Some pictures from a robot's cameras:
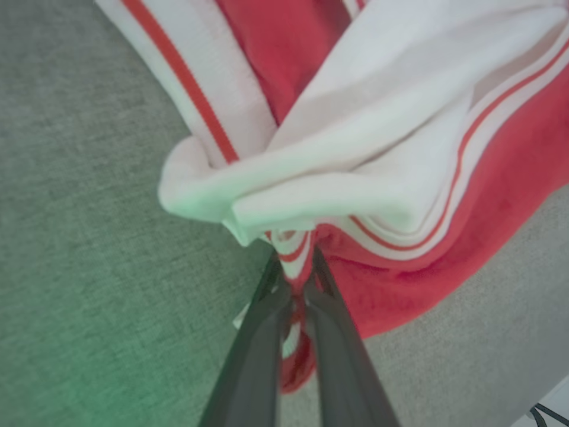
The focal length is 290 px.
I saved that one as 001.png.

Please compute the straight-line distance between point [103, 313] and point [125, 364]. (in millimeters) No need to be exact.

roughly 17 mm

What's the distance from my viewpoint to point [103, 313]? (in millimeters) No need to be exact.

Estimated at 83 mm.

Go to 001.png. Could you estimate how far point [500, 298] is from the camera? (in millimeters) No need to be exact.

That's 131 mm.

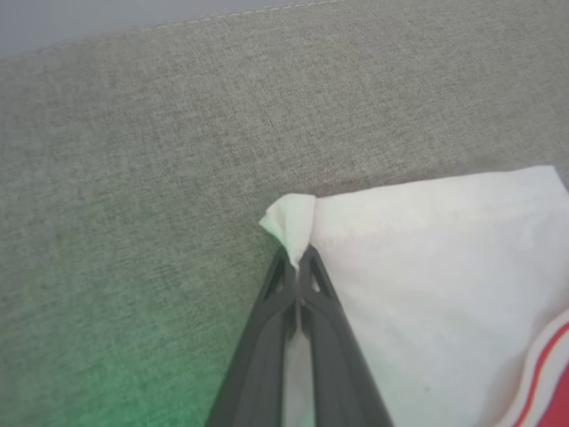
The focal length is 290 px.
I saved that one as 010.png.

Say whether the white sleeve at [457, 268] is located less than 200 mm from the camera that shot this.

Yes.

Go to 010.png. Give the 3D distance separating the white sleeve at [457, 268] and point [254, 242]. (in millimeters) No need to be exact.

Close to 77 mm.

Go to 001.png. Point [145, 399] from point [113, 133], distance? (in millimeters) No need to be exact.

Best guess: 79 mm.

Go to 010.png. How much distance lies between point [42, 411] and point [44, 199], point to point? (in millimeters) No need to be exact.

66 mm or so.

